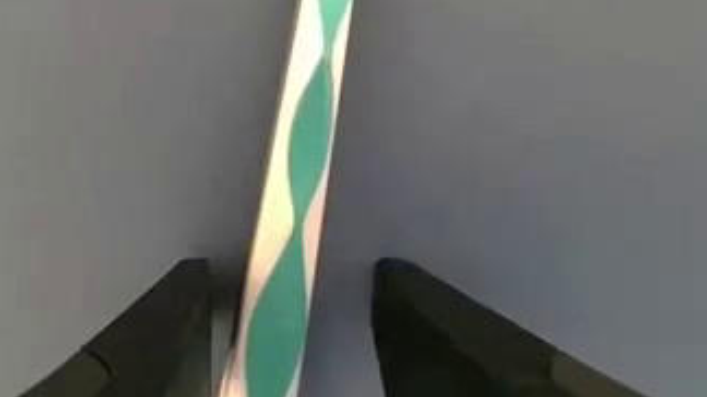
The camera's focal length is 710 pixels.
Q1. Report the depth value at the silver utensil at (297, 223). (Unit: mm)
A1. 105mm

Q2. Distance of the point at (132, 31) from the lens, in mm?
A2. 100mm

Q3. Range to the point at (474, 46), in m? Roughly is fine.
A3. 0.10m

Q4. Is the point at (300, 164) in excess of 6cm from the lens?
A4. Yes

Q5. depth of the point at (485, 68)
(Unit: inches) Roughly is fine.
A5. 4in

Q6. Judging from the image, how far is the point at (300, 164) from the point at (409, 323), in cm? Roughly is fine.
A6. 3cm

